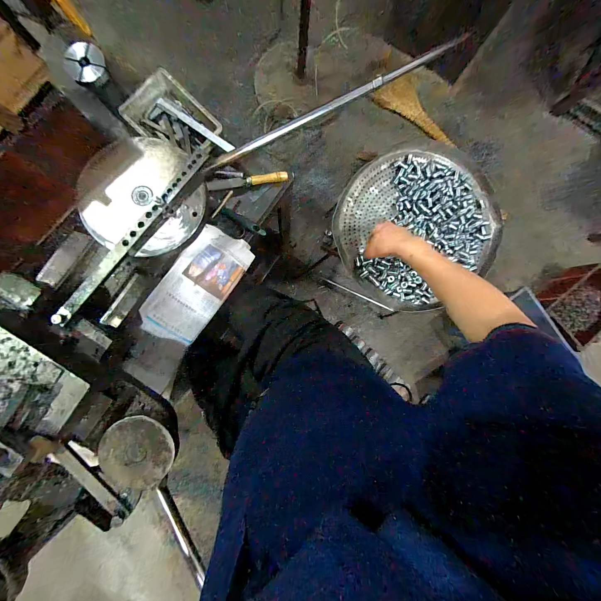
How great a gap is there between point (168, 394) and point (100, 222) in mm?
352

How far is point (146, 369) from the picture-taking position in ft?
1.67

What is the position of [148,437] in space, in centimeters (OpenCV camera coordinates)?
(-21.2, 19.1, 36.2)

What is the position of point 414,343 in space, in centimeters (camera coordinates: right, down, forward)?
(53.7, 20.2, 122.4)

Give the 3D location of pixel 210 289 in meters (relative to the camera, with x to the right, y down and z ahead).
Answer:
(-0.183, -0.023, 0.526)

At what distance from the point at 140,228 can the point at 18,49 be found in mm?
298

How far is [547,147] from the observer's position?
148.6cm

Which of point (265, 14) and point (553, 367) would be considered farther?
point (265, 14)

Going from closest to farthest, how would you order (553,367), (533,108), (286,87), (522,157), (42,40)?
(553,367) < (42,40) < (286,87) < (533,108) < (522,157)

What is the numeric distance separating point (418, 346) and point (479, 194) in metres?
0.77

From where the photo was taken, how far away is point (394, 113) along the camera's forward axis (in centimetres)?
131.2

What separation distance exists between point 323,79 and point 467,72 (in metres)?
0.73

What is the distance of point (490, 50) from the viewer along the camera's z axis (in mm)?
1242

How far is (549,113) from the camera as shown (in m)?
1.43

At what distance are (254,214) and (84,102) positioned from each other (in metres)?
0.34

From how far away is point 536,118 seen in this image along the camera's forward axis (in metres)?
1.48

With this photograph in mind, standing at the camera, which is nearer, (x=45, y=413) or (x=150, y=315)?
(x=45, y=413)

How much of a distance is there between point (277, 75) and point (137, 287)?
129.1 centimetres

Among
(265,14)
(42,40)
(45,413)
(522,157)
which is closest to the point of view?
(45,413)

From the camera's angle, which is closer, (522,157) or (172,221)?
(172,221)

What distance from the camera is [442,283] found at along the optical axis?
15.52 inches

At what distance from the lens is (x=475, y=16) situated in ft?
3.66

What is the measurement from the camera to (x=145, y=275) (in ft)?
1.39
